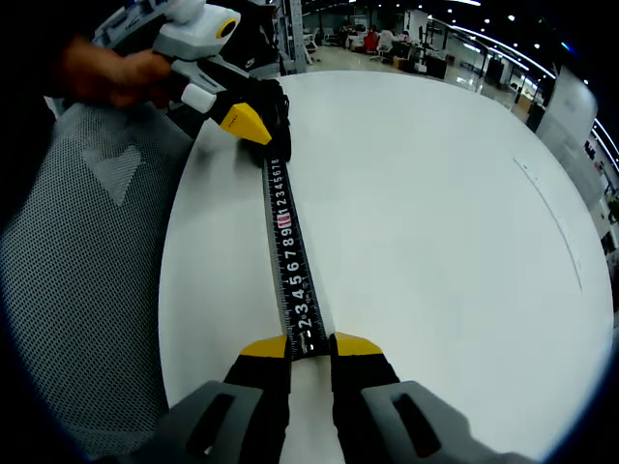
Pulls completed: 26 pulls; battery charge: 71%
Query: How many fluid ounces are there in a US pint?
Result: There are 16 US fluid ounces in a US pint.
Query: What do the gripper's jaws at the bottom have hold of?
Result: The jaws are at the end of a black measuring tape with white numbers.
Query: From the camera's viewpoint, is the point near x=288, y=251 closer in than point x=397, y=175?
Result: yes
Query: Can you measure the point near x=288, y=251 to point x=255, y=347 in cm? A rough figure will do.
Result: 7
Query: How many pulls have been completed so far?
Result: 26 pulls
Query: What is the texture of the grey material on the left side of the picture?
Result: Mesh
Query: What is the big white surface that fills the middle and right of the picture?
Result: A white tabletop
